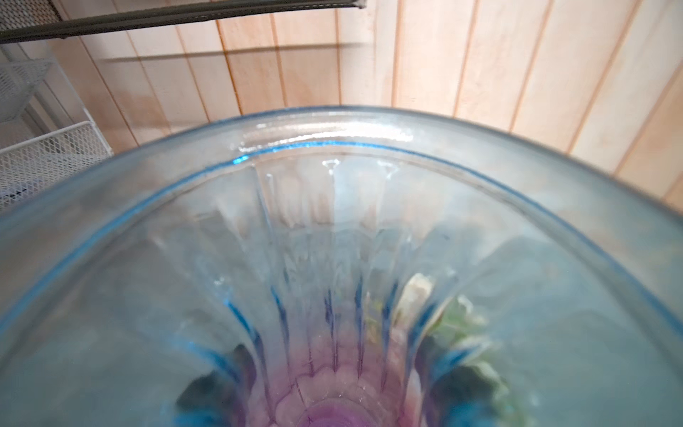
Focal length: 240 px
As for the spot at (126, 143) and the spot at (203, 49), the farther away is the spot at (126, 143).
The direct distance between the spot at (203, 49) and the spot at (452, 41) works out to 0.292 metres.
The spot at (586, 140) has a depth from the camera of 0.293 metres.
